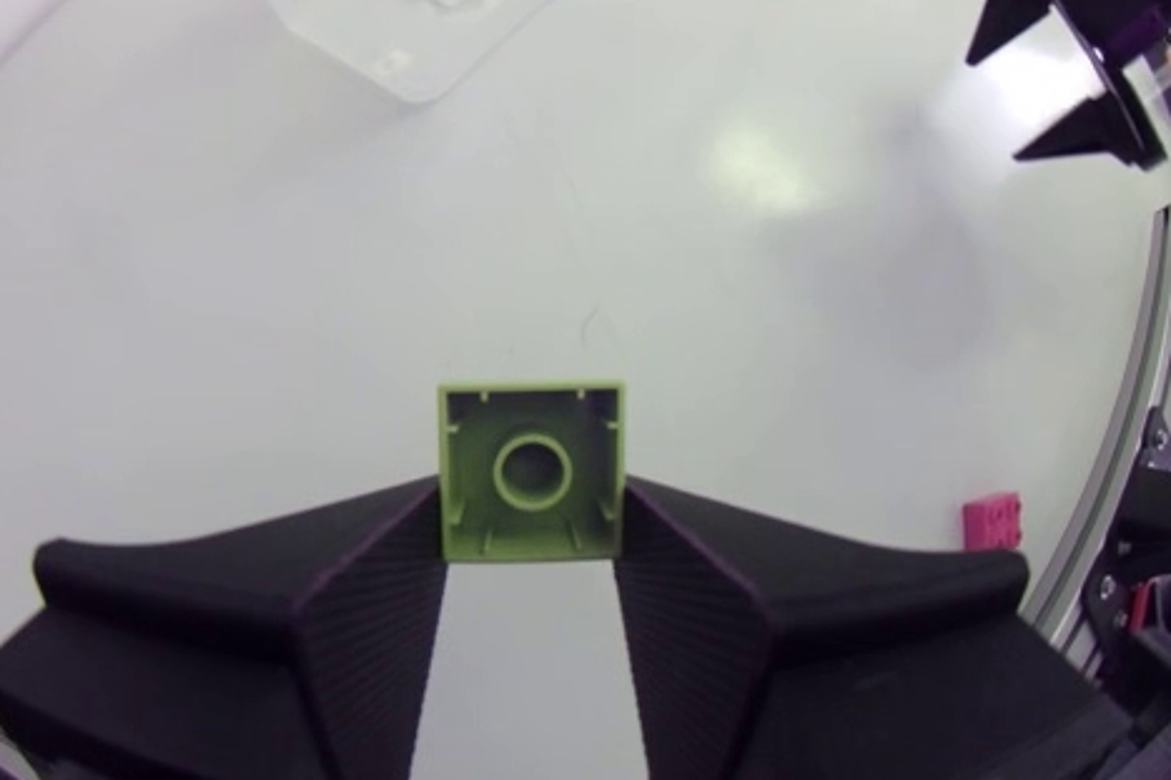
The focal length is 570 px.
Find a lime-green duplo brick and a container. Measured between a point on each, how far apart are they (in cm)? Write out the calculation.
Lime-green duplo brick: at (532, 470), depth: about 10.2 cm
Container: at (367, 28), depth: about 30.2 cm
Difference in the image plane: about 23.5 cm
Depth difference = 30.2 - 10.2 = 20.0 cm
Total distance = sqrt(difference in the image plane^2 + depth difference^2) = sqrt(23.5^2 + 20.0^2) = 30.9 cm
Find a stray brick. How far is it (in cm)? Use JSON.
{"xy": [991, 522], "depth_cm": 21.9}
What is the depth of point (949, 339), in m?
0.258
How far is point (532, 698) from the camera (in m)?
0.218
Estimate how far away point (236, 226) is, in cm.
27.0
